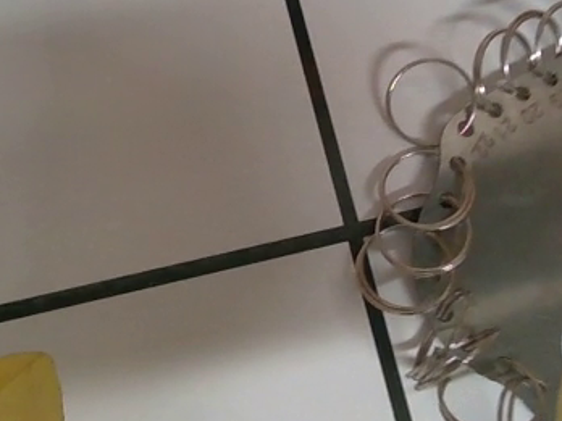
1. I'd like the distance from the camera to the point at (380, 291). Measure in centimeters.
15.6 cm
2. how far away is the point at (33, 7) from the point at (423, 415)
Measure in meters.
0.139 m
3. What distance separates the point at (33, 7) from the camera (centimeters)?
16.1 cm
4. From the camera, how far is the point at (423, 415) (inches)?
6.0 in
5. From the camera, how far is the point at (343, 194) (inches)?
6.3 in
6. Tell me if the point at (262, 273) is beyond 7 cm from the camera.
Yes
